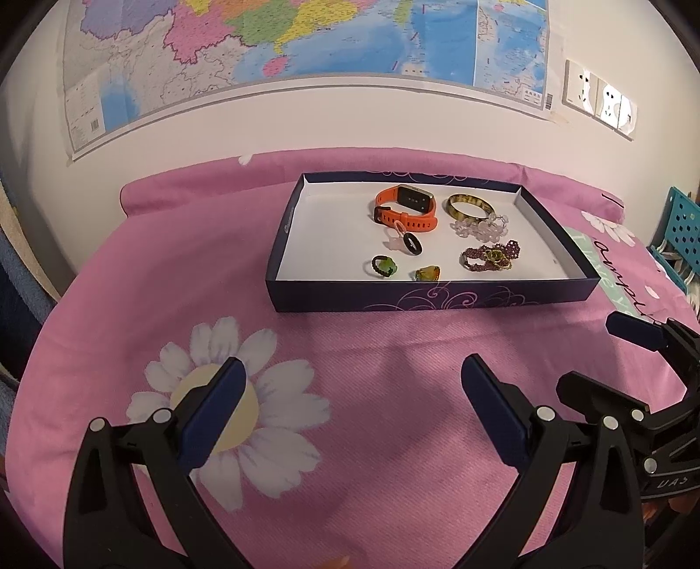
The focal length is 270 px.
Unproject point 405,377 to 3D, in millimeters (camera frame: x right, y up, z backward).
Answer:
(32, -58, -155)

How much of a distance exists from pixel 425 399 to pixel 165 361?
178 millimetres

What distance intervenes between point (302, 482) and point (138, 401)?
12.5 cm

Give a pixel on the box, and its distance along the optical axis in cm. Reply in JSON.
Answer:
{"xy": [438, 298], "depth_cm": 18.2}

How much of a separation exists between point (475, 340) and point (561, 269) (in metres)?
0.160

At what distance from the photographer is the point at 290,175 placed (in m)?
0.354

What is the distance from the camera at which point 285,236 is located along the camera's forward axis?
220 millimetres

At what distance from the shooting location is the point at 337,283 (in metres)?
0.171

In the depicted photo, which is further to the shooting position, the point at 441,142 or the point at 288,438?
the point at 441,142

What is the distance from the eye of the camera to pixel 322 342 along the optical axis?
173 mm

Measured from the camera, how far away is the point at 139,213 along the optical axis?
13.94 inches

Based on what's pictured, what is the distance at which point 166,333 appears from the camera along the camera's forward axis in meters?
0.171

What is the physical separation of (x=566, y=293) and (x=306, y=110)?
0.378 metres

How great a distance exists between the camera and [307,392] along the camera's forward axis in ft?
0.484

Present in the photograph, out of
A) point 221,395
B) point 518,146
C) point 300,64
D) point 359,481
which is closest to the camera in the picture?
point 221,395

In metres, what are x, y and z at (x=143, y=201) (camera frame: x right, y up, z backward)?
(-0.363, 0.139, -0.347)

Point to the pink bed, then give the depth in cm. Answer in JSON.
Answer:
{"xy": [350, 350], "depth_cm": 16.9}

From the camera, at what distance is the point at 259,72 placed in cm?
26.8

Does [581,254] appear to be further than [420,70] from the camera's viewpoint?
No
